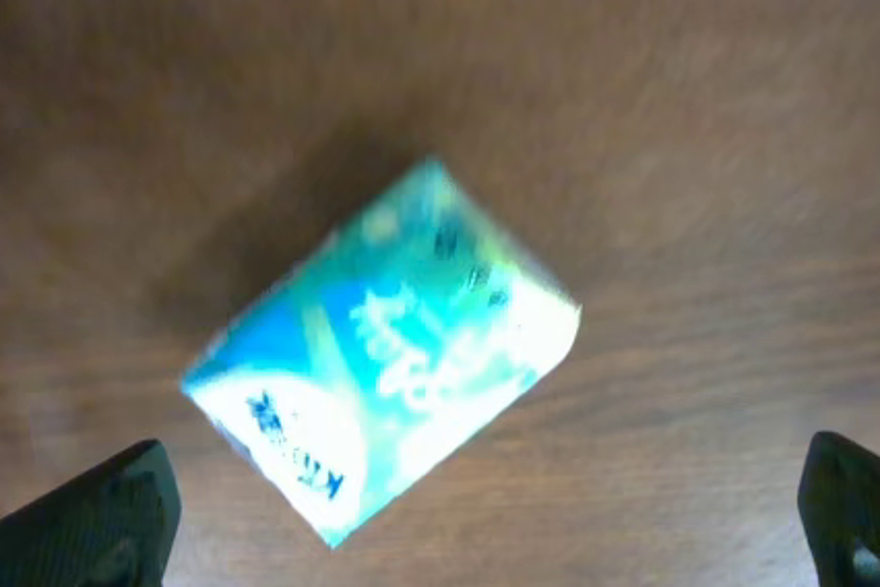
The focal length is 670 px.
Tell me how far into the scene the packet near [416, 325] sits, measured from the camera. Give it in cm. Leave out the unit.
14.3
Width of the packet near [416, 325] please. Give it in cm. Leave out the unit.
5.3
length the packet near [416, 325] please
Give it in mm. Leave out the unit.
75
